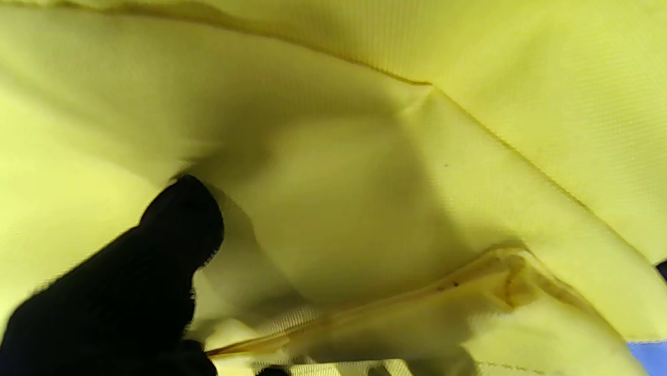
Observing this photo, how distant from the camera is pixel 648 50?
0.09 meters

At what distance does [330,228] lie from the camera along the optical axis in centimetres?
10.6

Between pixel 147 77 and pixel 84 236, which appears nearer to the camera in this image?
pixel 147 77

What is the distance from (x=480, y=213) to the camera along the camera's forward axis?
0.338 ft

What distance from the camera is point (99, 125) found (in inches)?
3.76

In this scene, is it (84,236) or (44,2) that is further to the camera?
(84,236)

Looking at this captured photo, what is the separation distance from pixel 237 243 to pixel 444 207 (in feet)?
0.21

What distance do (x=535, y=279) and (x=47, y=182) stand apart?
0.16 m

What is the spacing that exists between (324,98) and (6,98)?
0.09m

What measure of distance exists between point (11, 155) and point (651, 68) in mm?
178

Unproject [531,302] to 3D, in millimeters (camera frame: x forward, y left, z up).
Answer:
(105, -57, -33)

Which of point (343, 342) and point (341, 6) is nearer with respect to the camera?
point (341, 6)

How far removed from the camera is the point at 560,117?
0.10 meters

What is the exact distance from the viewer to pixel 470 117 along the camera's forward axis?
0.10 metres

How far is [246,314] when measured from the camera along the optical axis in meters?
0.12

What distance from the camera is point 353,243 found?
0.11 meters

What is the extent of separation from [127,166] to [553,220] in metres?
0.13

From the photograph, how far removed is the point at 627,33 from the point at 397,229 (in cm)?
6.9

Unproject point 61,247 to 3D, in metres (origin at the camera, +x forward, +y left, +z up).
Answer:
(0.118, 0.099, -0.021)

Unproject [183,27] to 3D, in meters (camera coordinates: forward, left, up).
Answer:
(0.087, 0.038, 0.040)

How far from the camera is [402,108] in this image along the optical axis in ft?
0.31
